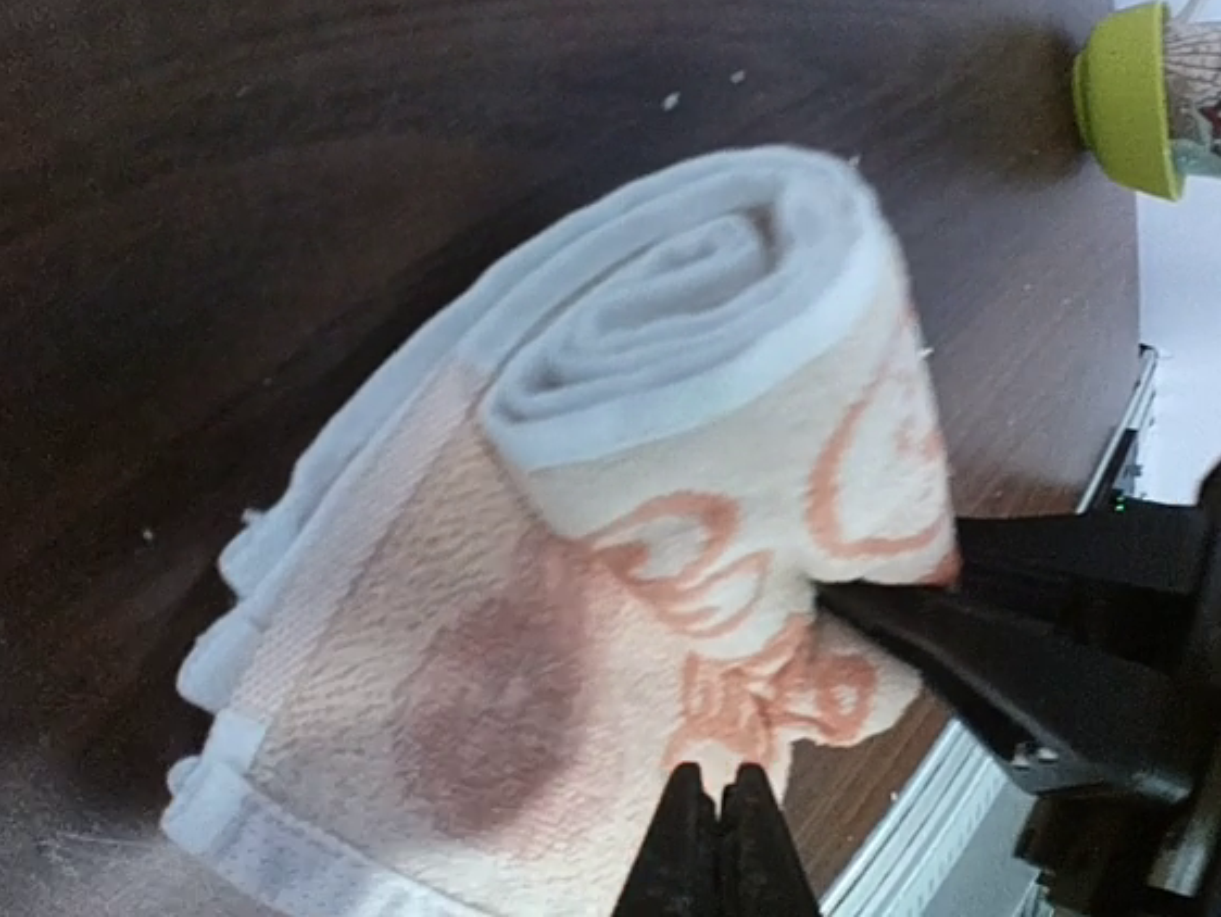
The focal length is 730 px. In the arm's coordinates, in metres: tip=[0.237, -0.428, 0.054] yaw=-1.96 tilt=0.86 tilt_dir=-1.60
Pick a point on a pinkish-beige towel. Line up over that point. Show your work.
Pinkish-beige towel: at (524, 581)
Going straight down, the gripper lands at: (600, 728)
Offset right in the picture ≈ -0.010 m
Offset up in the picture ≈ 0.027 m
Picture right, in the arm's axes = (cos(yaw), sin(yaw)) = (cos(-1.96), sin(-1.96)) = (-0.379, -0.925)
Picture up, in the arm's axes = (-sin(yaw), cos(yaw)) = (0.925, -0.379)
Move = offset right × picture right + offset up × picture up = -0.010 × (-0.379, -0.925) + 0.027 × (0.925, -0.379) = (0.029, -0.001) m
Target = tip + move = (0.237, -0.428) + (0.029, -0.001) = (0.266, -0.429) m
Length of the move = √(0.029² + (-0.001)²) = 0.029 m
Lined up before the move (within 0.02 m)? 0.029 ≥ 0.02, so no
